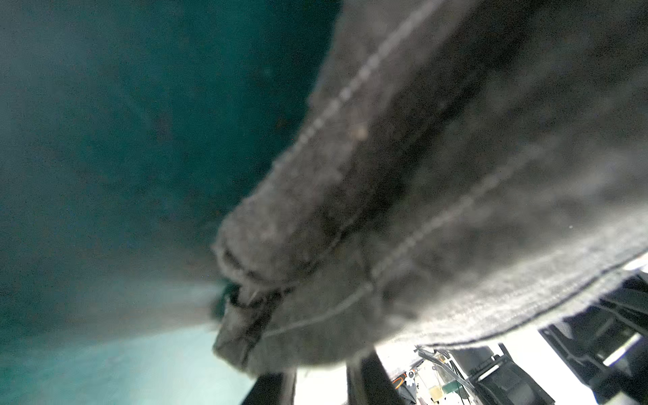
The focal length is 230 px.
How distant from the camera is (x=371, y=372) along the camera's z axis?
6.6 cm

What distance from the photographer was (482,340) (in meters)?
0.11

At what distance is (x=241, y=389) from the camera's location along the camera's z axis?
0.14m
